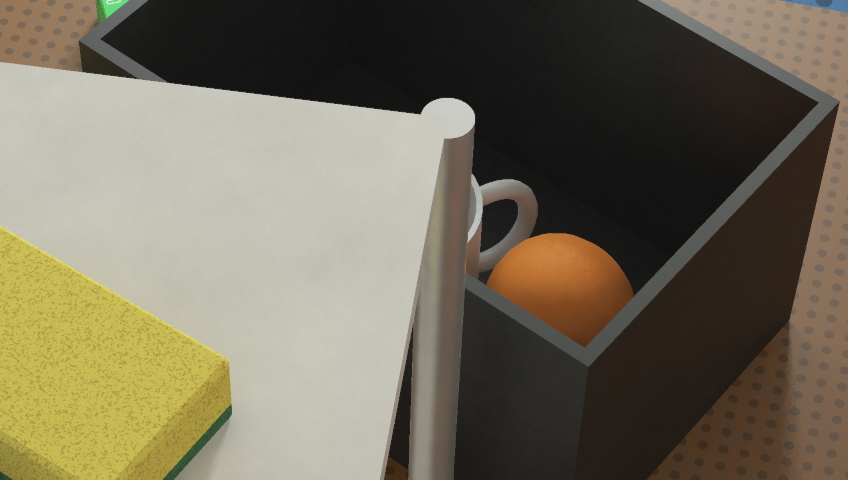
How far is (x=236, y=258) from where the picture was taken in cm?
90.5

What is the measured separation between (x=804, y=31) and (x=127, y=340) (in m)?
0.681

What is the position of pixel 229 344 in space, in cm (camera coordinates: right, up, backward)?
(-6.9, -3.7, -88.0)

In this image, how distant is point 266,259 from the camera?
2.969 feet

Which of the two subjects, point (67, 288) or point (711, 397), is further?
point (711, 397)

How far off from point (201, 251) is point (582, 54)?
0.393 metres

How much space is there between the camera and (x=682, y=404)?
1.206m

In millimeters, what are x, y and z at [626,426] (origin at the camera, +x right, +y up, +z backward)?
(94, -87, -1148)

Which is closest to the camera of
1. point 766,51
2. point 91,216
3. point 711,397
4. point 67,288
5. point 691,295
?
point 67,288

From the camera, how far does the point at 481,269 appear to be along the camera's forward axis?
127.2cm

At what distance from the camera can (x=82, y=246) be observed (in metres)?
0.907

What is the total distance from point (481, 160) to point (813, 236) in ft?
0.605

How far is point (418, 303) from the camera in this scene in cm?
103.3

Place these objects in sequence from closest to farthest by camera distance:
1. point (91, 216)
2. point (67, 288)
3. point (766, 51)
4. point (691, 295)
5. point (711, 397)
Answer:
point (67, 288), point (91, 216), point (691, 295), point (711, 397), point (766, 51)

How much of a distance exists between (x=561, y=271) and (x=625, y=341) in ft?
0.356

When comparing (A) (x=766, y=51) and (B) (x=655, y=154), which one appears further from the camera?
(A) (x=766, y=51)

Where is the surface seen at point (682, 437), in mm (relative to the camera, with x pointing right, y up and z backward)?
(130, -99, -1237)

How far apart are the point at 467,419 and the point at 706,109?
7.84 inches

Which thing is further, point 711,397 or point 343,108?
point 711,397

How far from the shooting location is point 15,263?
2.823ft

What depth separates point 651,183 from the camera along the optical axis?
128.1cm

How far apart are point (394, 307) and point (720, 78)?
1.154 feet

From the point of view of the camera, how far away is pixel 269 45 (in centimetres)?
130.8
